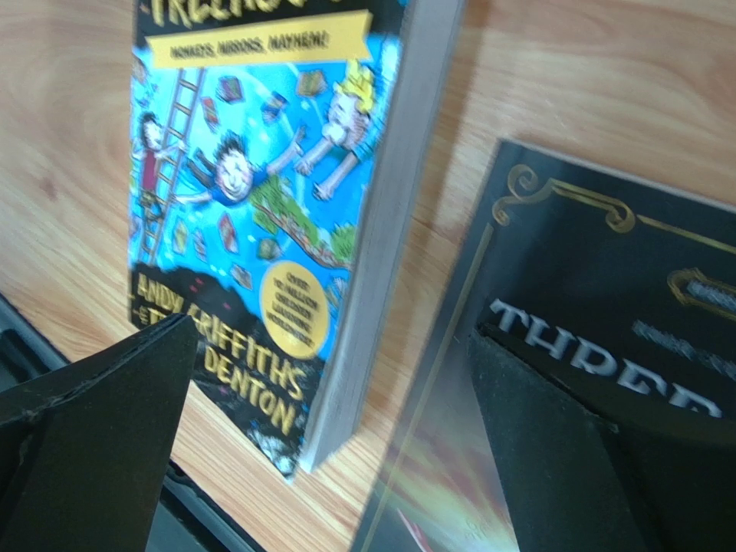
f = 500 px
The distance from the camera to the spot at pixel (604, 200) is 5 inches.
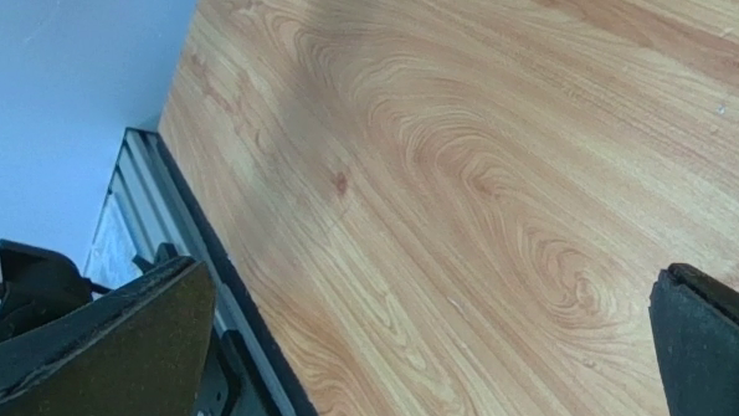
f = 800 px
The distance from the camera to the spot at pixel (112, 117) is 33 inches.
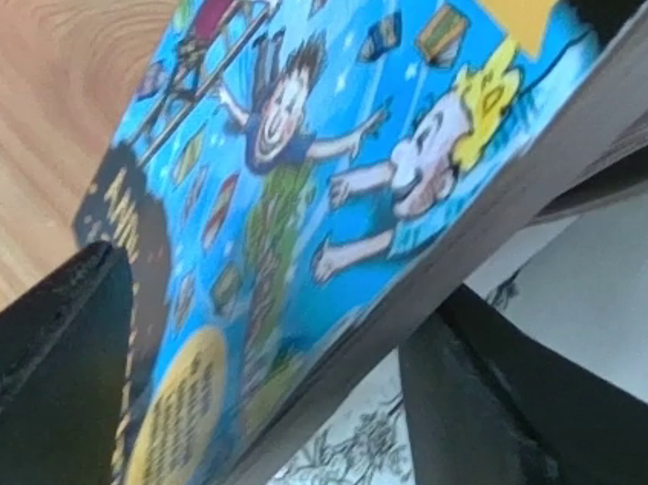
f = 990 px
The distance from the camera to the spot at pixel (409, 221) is 4 inches.
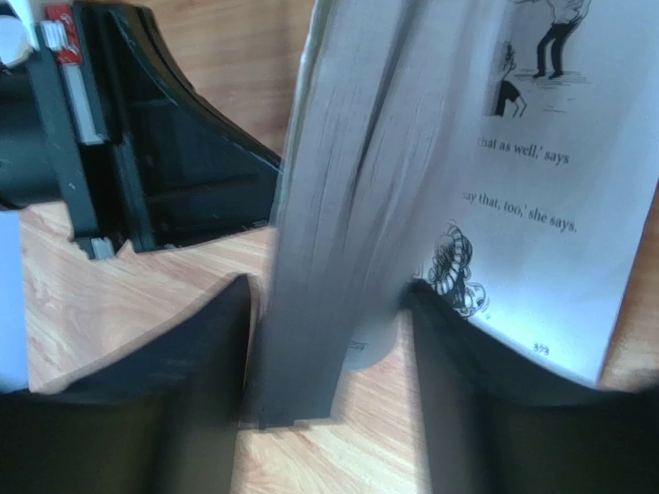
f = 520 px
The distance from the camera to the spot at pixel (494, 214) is 7 inches.
